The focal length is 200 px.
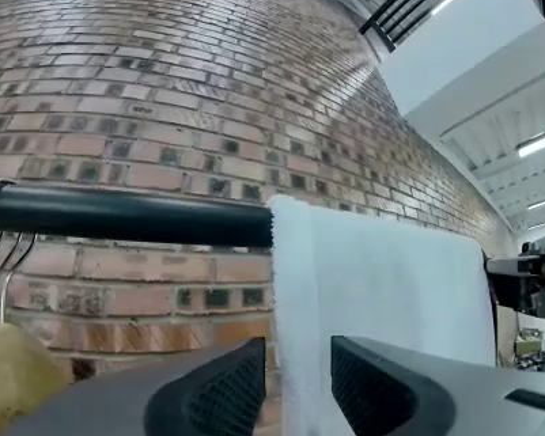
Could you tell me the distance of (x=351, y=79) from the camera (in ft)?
3.289

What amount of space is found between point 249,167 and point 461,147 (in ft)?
9.148

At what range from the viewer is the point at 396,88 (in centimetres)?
120.9

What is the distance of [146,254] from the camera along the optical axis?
1.148ft

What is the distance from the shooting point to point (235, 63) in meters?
0.633

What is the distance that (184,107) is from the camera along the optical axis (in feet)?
1.607

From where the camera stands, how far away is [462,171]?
1640mm

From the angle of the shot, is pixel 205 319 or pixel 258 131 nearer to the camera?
pixel 205 319

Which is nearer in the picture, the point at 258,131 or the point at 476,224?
the point at 258,131

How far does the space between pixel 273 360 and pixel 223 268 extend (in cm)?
21.9

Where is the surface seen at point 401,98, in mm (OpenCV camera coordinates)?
(863, -857, 1168)

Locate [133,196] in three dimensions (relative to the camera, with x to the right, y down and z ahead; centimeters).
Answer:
(-6.9, -1.2, 9.5)

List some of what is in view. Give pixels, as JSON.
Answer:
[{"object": "rail", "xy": [69, 213]}, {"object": "cloth", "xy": [382, 289]}]

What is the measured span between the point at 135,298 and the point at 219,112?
0.484 metres

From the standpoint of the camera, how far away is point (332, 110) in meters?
0.771

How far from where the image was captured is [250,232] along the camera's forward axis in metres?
0.113

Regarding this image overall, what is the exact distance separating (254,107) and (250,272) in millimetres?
476

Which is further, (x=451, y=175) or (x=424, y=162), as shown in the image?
(x=451, y=175)
